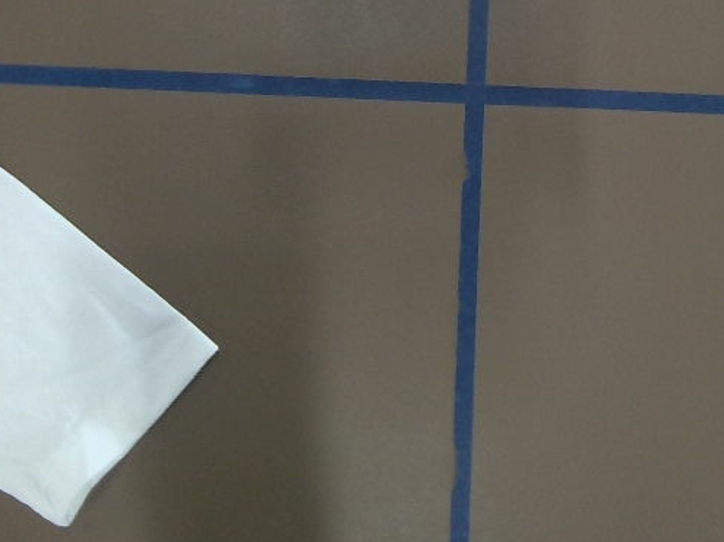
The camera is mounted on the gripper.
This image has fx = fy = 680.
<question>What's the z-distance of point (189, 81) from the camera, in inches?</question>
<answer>Approximately 13.7 inches</answer>
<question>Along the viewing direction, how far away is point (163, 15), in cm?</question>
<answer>Approximately 34.7 centimeters</answer>
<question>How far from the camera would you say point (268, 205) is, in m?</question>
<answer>Approximately 0.349 meters</answer>
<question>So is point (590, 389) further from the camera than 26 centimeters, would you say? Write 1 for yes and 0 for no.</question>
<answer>1</answer>
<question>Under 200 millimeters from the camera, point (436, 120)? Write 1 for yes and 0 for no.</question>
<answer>0</answer>
